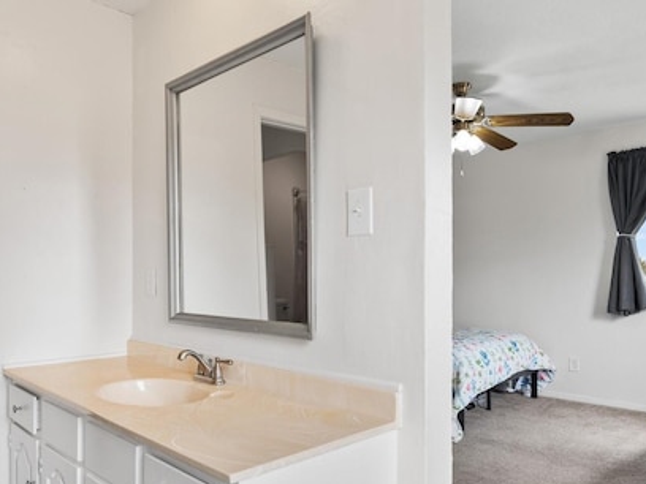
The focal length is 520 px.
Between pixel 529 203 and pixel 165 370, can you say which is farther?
pixel 529 203

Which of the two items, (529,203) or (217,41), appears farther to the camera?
(529,203)

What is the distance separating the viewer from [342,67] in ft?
4.93

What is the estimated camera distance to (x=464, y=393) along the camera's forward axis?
3.32m

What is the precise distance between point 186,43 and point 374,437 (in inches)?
66.6

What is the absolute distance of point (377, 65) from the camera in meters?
1.42

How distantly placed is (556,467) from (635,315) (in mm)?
2056

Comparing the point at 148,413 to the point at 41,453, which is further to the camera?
the point at 41,453

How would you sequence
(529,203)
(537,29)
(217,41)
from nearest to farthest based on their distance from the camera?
(217,41), (537,29), (529,203)

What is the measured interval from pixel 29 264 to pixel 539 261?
449 cm

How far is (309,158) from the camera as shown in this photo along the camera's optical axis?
1.55 meters

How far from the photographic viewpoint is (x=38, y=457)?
5.61 feet

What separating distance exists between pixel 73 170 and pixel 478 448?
9.66 ft

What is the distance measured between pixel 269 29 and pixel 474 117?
1.83 metres

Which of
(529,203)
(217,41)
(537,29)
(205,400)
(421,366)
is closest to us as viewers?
(421,366)

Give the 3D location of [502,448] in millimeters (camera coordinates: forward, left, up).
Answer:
(3412, -1179, -1369)

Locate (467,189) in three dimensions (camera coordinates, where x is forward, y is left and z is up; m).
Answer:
(5.66, -1.52, 0.55)

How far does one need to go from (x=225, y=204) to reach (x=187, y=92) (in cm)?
52

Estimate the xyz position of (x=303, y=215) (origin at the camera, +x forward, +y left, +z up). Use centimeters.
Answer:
(158, 6, 8)

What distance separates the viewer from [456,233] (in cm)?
577

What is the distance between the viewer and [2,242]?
6.63 ft

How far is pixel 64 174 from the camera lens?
2.21 metres

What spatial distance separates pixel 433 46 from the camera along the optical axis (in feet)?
4.43
